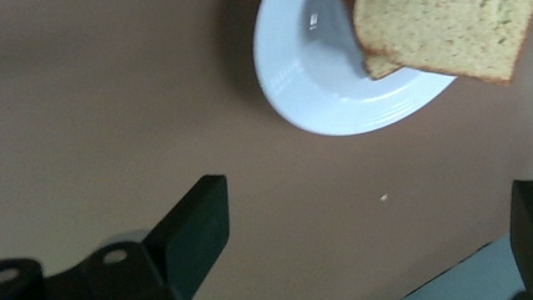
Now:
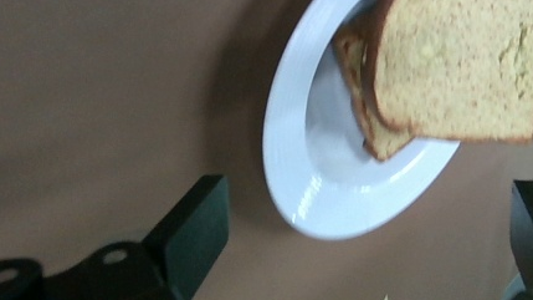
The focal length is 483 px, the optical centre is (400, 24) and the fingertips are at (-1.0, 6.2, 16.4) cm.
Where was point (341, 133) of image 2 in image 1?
[340, 51]
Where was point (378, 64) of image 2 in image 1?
out of view
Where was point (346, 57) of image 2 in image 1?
out of view
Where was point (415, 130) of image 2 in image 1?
[390, 56]
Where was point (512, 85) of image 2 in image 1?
[492, 30]
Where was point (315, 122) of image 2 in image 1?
[315, 38]
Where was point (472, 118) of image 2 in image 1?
[447, 54]
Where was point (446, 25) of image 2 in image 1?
out of view
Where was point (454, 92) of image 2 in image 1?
[430, 29]
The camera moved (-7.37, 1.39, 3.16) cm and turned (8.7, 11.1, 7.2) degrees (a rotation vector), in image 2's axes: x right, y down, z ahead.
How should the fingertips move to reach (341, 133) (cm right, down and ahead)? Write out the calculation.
Same point in image 1: (340, 51)
Lens distortion: small
Corrected for the turn = (340, 51) rotated by (-8.7, -11.1, -7.2) degrees = (248, 143)
Shift in x = 248 - 341 = -93 px
Pixels from centre = 248 - 400 = -152 px
Depth = (focal length * move right - pixels from centre * move ahead) / shift = (483 * (-7.37) - (-152) * 3.16) / (-93) = (-3559.71 - (-480.32)) / (-93) = -3079.39 / (-93) = 33.1 cm
Right of the camera = (x - centre x) * depth / focal length = (341 - 400) * 33.1 / 483 = -4.0 cm
Down from the camera = (y - centre y) * depth / focal length = (133 - 24) * 33.1 / 483 = 7.5 cm
Offset = (right, down, depth) - fingertips = (-4.0, 7.5, 33.1) - (-1.0, 6.2, 16.4) = (-3.0, 1.3, 16.7) cm
Between the fingers? no
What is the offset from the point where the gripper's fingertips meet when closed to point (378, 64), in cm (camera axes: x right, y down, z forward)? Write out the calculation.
Same point in image 1: out of view, so can't triangulate
Estimated depth ≈ 27.0 cm
Right of the camera = (x - centre x) * depth / focal length = (378 - 400) * 27.0 / 483 = -1.2 cm
Down from the camera = (y - centre y) * depth / focal length = (64 - 24) * 27.0 / 483 = 2.2 cm
Offset = (right, down, depth) - fingertips = (-1.2, 2.2, 27.0) - (-1.0, 6.2, 16.4) = (-0.2, -4.0, 10.6) cm
Between the fingers? no
